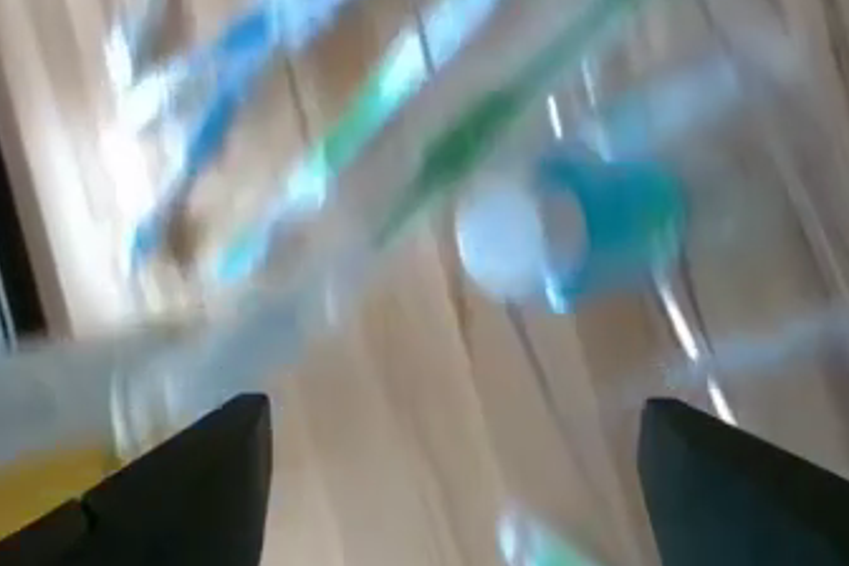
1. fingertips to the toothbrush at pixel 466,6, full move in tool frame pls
right 1.5 centimeters / up 5.6 centimeters / forward 20.2 centimeters
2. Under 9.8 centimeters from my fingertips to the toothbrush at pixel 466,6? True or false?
false
